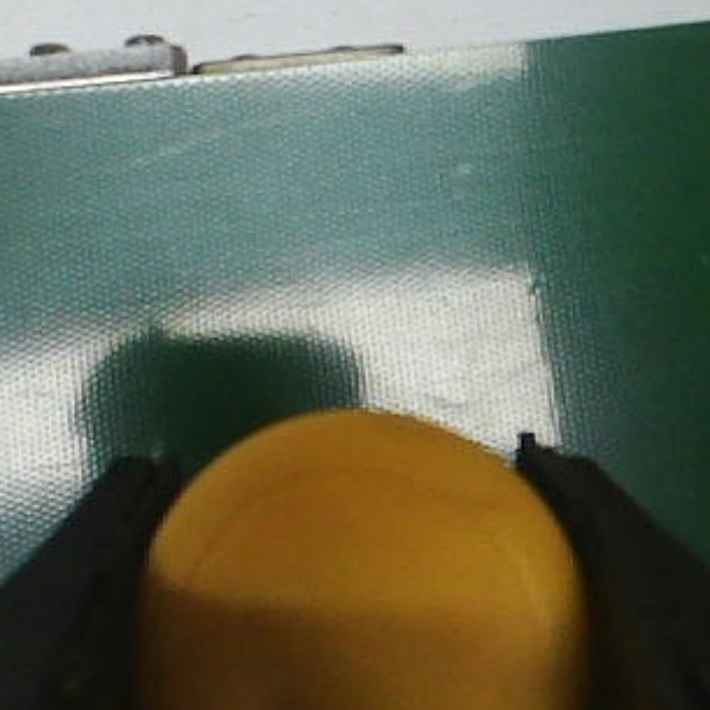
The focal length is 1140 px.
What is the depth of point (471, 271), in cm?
17.0
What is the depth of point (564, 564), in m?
0.10
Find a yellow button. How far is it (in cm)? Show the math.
Pixel: (364, 608)
Edge pixels: (138, 645), (585, 645)
Size in pixels = 585 - 138 = 447 px
Actual size: about 3.9 cm
Distance = focal length * actual size / size in pixels = 1140 * 3.9 / 447 = 9.9 cm
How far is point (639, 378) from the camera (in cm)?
17.0
